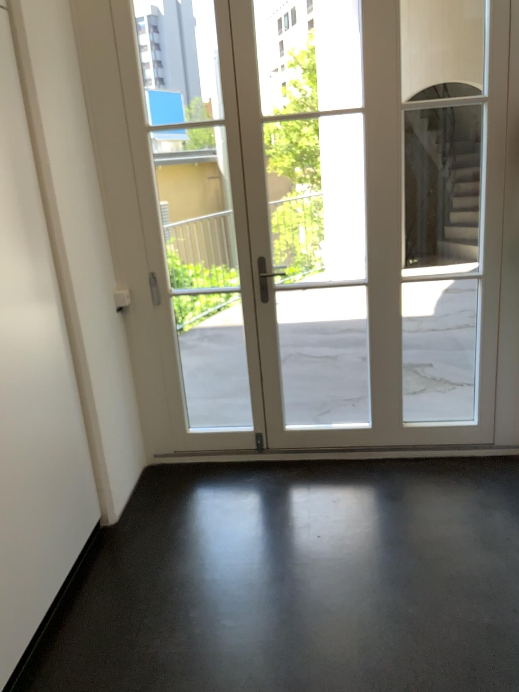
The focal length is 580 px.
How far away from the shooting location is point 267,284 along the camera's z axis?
2873 millimetres

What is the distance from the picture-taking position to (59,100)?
229cm

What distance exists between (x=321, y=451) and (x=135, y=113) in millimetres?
1929

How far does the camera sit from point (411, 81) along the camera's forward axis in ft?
8.42

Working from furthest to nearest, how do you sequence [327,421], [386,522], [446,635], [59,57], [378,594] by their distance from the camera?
1. [327,421]
2. [386,522]
3. [59,57]
4. [378,594]
5. [446,635]

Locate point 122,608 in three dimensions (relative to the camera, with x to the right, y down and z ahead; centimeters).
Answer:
(-51, 101, 216)

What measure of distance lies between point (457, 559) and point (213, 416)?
4.68 feet

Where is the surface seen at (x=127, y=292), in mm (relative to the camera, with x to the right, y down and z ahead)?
(-662, -234, 2930)

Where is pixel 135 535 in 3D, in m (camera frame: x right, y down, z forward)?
(-0.55, 0.88, 2.59)

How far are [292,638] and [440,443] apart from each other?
1.42 metres

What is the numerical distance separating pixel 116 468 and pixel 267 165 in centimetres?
159

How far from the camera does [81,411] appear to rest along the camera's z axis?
8.08 feet

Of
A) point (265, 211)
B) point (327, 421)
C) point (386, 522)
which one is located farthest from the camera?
point (327, 421)

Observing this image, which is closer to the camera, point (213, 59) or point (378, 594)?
point (378, 594)

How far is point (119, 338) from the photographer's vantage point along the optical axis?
2.93 metres

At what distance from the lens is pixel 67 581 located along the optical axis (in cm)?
226

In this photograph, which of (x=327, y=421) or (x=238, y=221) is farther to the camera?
(x=327, y=421)

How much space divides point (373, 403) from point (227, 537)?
101 cm

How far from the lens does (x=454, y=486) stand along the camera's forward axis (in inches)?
110

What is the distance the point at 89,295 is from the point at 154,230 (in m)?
0.53

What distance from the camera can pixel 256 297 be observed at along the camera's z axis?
9.51 ft

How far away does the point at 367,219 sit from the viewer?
272 centimetres

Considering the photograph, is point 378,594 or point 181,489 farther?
point 181,489
